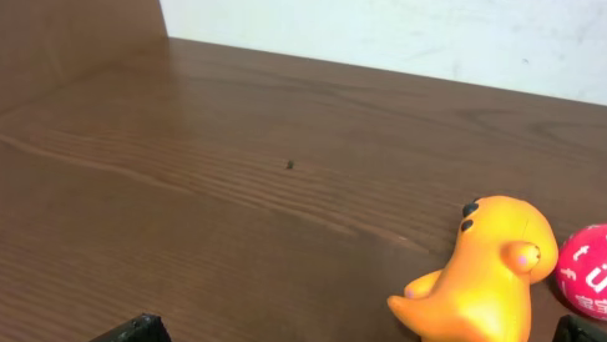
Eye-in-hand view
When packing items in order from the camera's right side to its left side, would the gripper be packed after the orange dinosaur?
Yes.
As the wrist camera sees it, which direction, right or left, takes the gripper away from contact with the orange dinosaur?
Left.
